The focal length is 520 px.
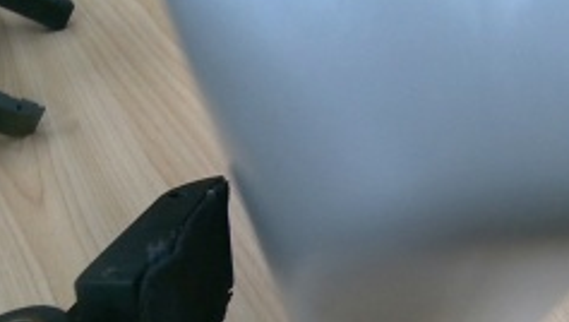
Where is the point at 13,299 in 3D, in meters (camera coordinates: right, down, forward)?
(-0.117, 0.061, 0.246)

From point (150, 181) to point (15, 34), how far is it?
160mm

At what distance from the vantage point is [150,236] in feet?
0.263

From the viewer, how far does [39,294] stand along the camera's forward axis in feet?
0.806

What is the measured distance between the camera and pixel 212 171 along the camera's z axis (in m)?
0.269

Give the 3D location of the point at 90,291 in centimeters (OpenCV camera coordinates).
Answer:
(-2.4, 1.7, 7.0)

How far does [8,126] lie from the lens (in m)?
0.289

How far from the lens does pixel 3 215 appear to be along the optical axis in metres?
0.276

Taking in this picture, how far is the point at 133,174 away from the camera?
10.88 inches

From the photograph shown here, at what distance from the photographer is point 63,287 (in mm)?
245

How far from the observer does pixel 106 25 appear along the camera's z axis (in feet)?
1.149

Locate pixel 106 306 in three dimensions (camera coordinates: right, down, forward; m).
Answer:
(-0.022, 0.018, 0.070)

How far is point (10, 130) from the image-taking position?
0.959ft
